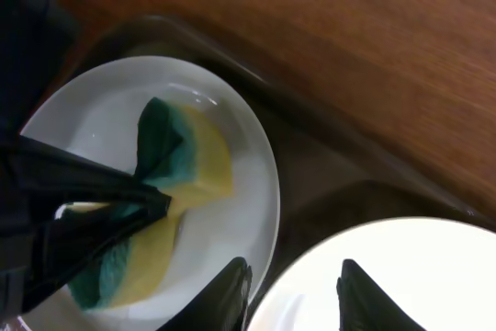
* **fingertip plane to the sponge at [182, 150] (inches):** 3.2
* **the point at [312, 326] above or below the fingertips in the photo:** below
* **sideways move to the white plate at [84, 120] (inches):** 6.0 to the left
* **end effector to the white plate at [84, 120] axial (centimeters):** 13.6
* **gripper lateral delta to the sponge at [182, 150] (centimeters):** 6.0 to the left
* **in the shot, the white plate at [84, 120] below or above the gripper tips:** above
